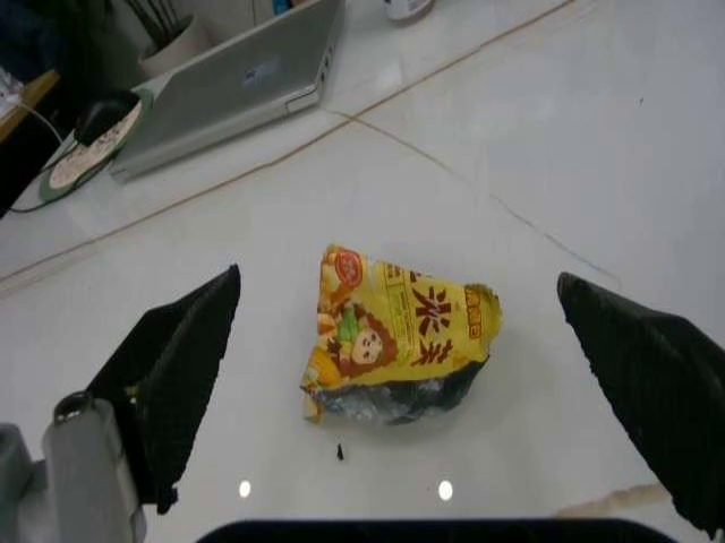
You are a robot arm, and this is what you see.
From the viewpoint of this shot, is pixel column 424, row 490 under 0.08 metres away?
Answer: nope
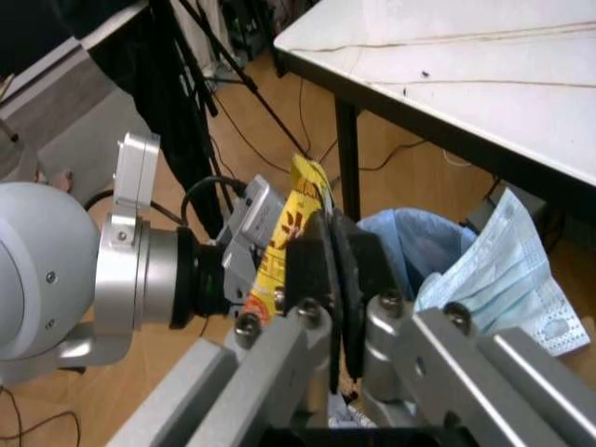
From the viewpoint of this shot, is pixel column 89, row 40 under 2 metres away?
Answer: yep
